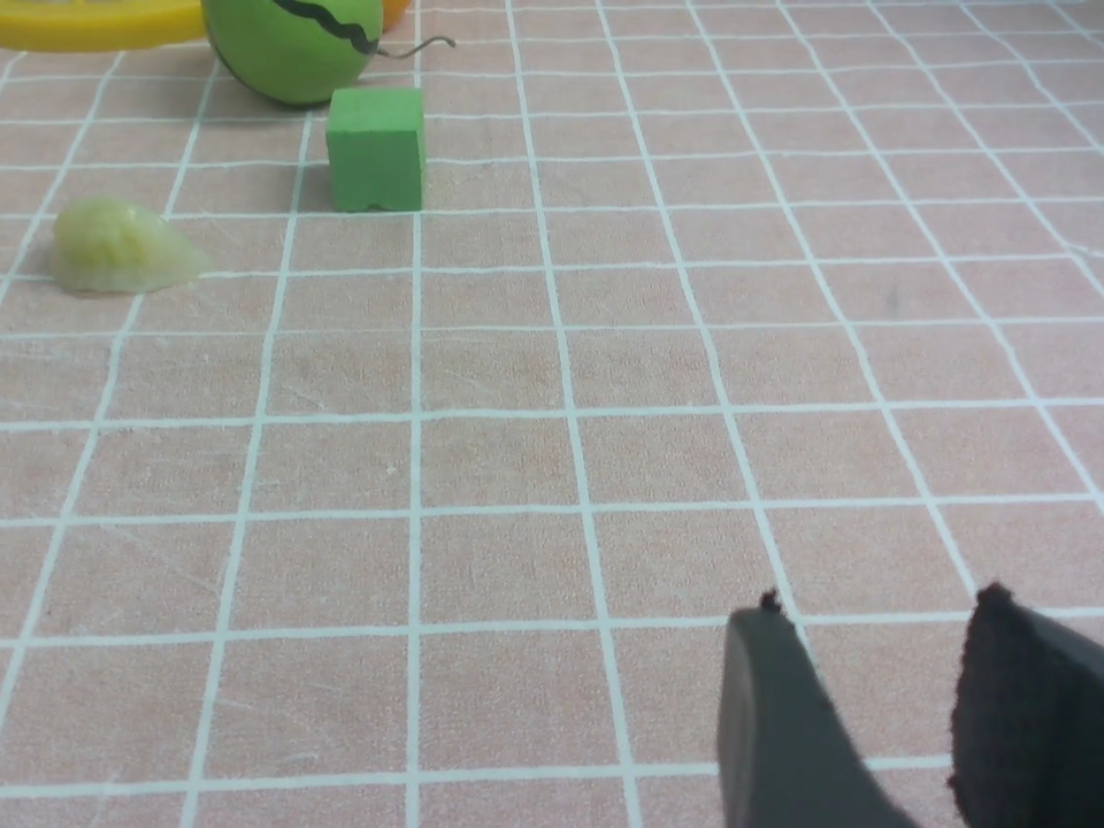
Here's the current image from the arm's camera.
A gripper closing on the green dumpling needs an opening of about 32 millimeters.
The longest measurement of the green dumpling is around 51 millimeters.
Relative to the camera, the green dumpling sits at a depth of 371 millimeters.
